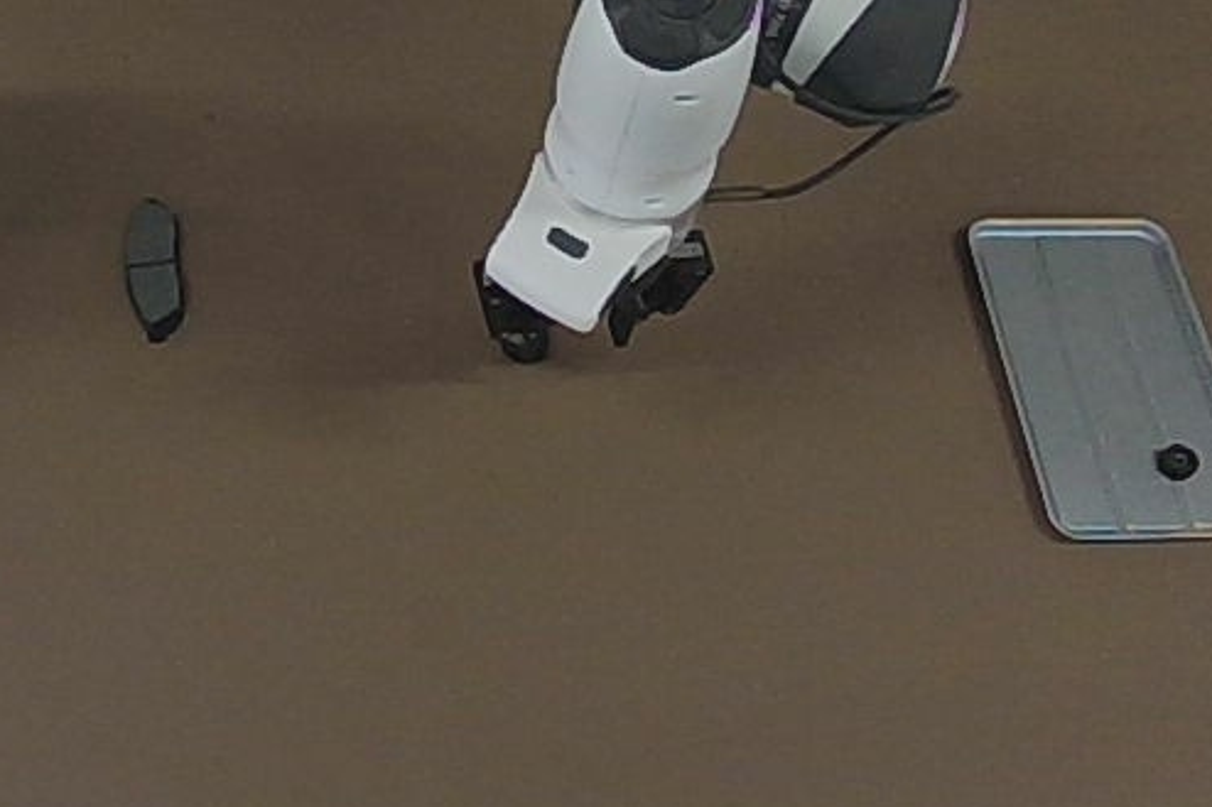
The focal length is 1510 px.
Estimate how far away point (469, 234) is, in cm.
107.1
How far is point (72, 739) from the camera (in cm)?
85.7
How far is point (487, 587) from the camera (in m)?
0.91
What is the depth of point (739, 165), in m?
1.11
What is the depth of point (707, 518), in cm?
94.3
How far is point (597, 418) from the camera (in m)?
0.98
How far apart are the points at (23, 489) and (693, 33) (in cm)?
53.0
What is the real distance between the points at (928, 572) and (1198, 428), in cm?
22.0
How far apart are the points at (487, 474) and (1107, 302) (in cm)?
45.0
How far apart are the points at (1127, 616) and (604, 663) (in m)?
0.32
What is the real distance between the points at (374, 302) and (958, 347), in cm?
39.6
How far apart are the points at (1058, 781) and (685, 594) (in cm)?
22.8
